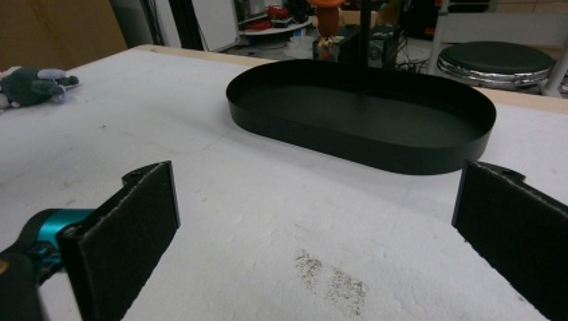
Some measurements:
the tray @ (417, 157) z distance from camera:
0.240 m
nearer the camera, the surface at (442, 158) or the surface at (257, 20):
The surface at (442, 158)
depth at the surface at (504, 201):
0.060 m
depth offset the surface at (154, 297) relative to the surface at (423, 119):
-0.133 m
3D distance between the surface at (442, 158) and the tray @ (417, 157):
0.020 m
